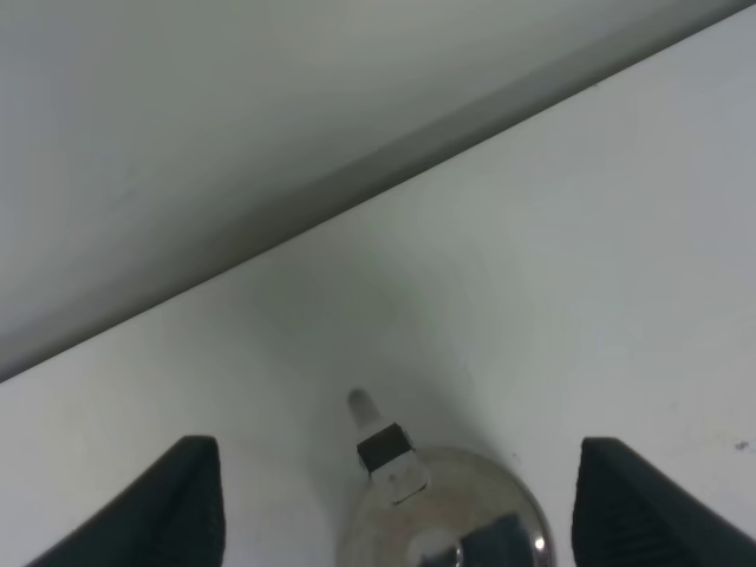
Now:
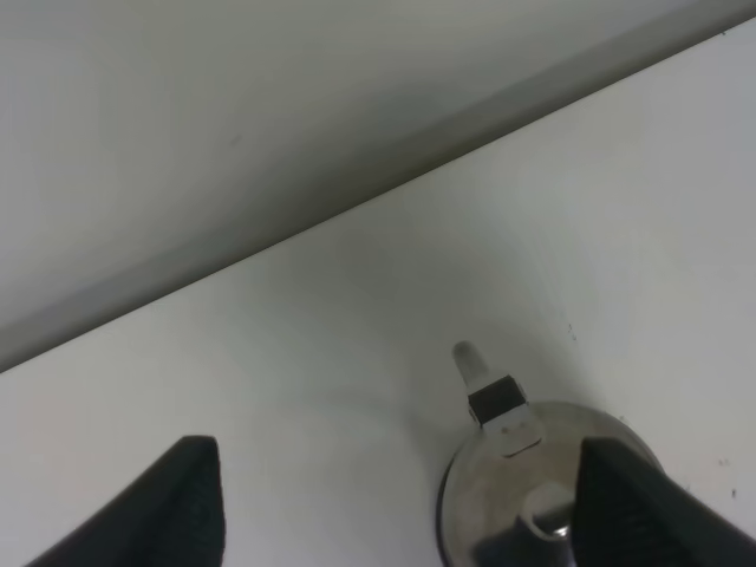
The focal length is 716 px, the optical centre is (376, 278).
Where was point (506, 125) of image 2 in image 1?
[417, 166]
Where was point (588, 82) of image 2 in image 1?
[493, 125]
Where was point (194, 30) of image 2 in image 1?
[95, 81]
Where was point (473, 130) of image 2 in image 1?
[385, 171]
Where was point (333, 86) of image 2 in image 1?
[242, 133]
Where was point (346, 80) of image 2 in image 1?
[255, 127]
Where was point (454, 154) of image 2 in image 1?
[368, 194]
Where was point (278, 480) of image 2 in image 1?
hidden
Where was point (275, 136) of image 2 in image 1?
[186, 181]
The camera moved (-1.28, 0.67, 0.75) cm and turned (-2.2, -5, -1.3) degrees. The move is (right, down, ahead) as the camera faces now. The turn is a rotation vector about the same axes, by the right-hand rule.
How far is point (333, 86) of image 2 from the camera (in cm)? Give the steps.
Same point in image 1: (242, 133)
Lens distortion: small
With the camera's turn undone = (242, 133) rotated by (2.2, 5, 1.3) degrees = (309, 104)
Parallax in x = 309 - 333 = -24 px
Pixels from centre = 309 - 376 = -67 px
Depth = (focal length * move right - pixels from centre * move ahead) / parallax = (716 * (-1.28) - (-67) * 0.75) / (-24) = (-916.48 - (-50.25)) / (-24) = -866.23 / (-24) = 36.1 cm
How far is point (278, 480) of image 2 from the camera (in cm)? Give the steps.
Same point in image 1: hidden, so can't triangulate
Depth ~ 34.7 cm
